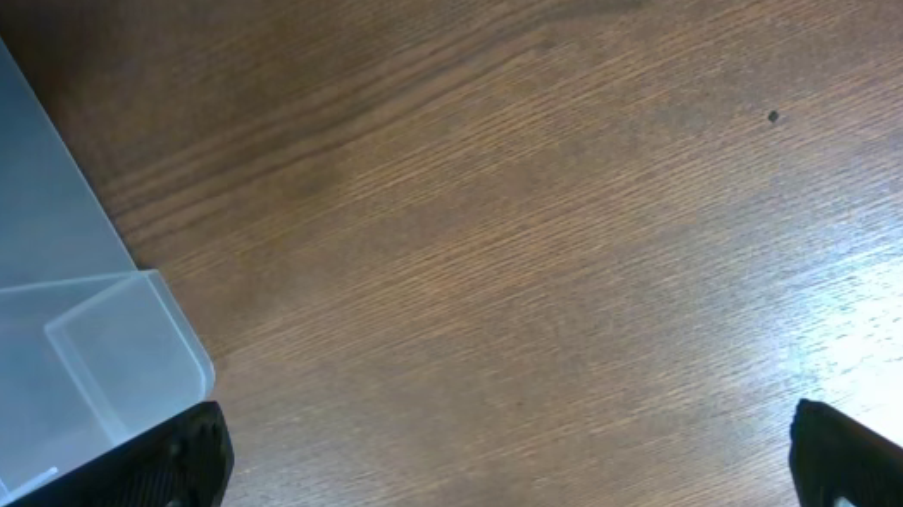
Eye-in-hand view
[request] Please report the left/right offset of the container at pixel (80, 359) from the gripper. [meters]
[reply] left 0.229
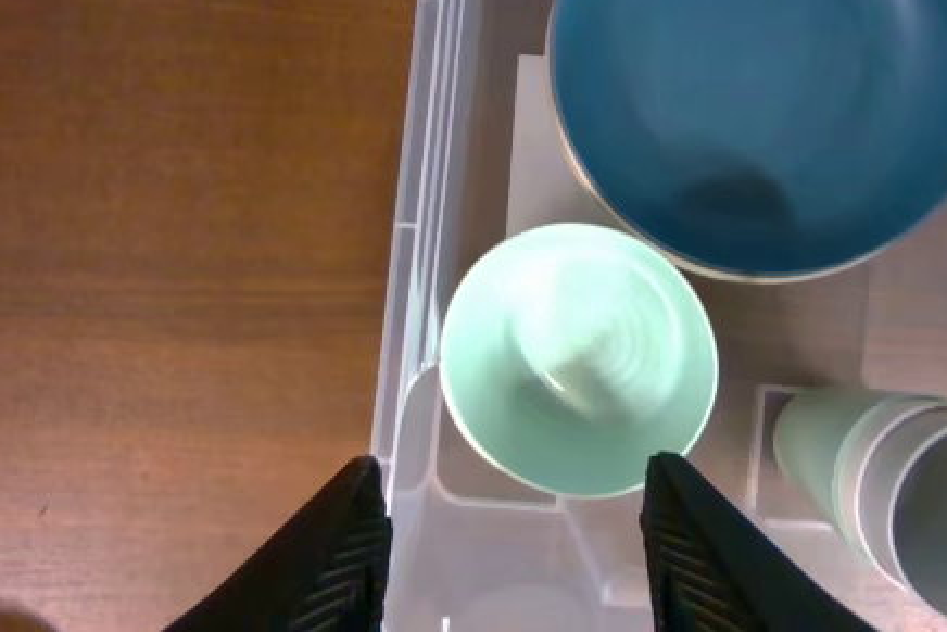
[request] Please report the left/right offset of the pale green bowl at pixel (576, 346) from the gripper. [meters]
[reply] right 0.027
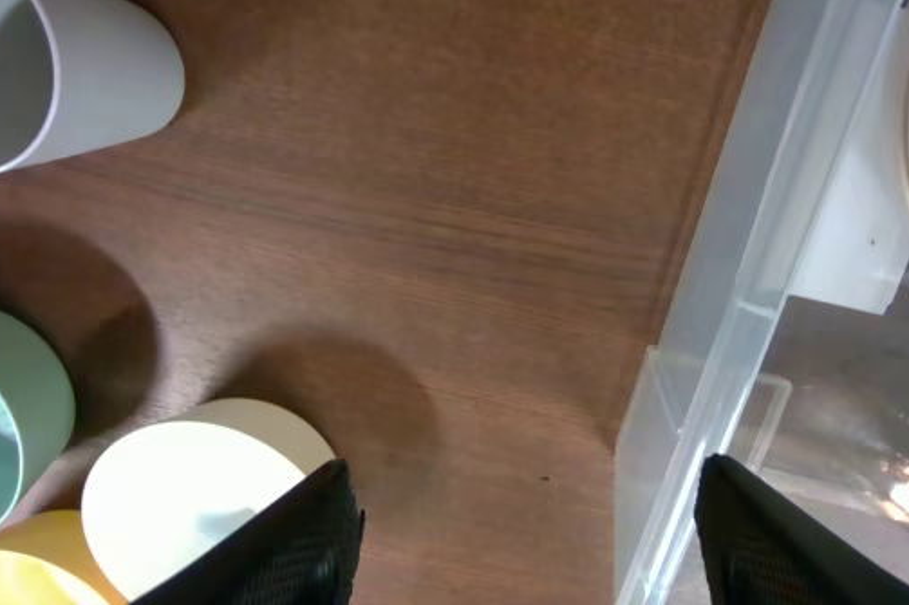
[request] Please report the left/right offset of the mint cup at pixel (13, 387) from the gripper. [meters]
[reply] left 0.235
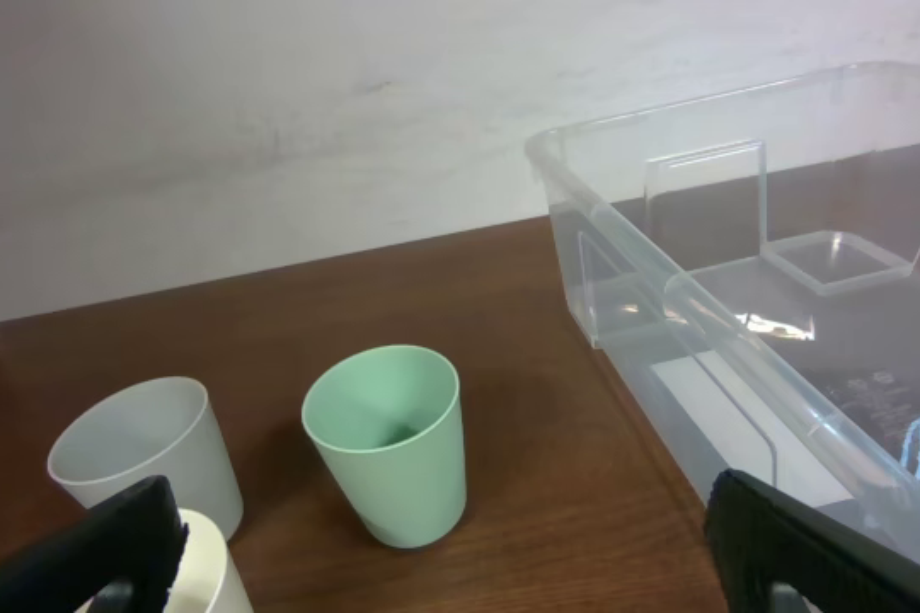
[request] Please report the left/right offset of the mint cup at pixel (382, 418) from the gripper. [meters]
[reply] left 0.037
